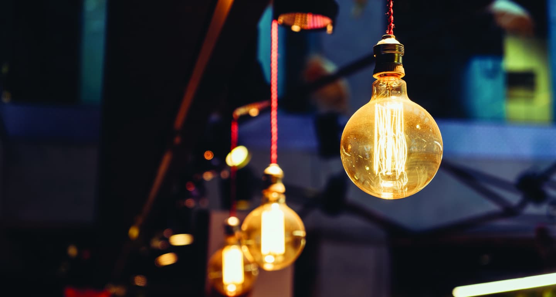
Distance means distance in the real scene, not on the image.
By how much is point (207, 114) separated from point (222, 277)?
916 millimetres

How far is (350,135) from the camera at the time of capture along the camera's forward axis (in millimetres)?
1070

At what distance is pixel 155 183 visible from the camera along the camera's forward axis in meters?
3.93

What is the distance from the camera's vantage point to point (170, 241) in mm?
6043

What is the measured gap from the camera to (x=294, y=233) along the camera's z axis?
2.02 meters

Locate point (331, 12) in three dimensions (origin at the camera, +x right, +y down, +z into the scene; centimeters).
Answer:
(17, -45, 184)

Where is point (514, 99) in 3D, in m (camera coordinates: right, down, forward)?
(3.67, -0.76, 8.69)

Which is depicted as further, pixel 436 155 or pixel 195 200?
pixel 195 200

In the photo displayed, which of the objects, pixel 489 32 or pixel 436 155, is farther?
pixel 489 32

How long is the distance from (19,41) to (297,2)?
696cm

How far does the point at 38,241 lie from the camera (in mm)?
7895

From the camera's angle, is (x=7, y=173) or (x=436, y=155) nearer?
(x=436, y=155)

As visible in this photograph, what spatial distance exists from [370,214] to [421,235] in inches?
24.3

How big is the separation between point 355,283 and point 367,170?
22.7 feet

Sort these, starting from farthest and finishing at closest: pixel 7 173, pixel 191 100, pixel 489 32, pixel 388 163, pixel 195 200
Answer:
1. pixel 489 32
2. pixel 7 173
3. pixel 195 200
4. pixel 191 100
5. pixel 388 163

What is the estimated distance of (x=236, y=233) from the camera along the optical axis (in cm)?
324

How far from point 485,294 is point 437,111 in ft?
9.97

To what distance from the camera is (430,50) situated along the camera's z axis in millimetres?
8656

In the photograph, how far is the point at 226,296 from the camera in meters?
3.29

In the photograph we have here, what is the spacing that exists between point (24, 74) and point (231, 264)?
5.80 m

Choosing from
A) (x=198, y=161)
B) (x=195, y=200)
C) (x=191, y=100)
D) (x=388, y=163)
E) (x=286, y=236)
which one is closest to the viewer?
(x=388, y=163)

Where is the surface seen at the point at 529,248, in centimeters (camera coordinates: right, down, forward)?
(376, 150, 835)

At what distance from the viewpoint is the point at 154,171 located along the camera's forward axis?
12.3 feet
